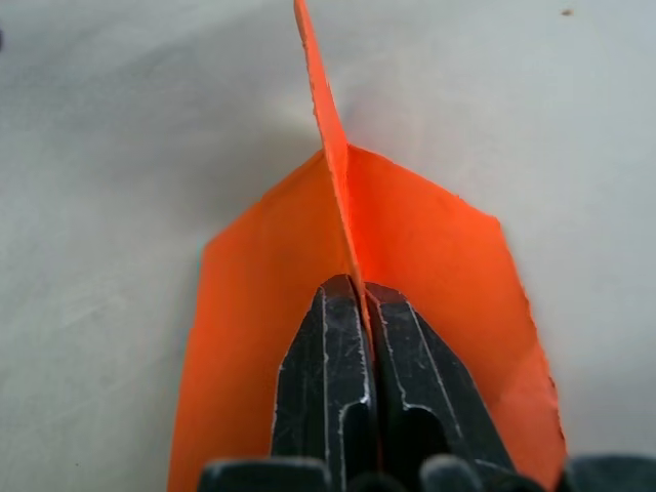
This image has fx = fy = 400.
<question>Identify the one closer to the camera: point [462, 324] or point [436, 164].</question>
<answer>Point [462, 324].</answer>
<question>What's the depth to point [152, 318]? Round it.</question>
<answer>0.12 m.</answer>
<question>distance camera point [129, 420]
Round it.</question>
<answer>0.10 m.</answer>
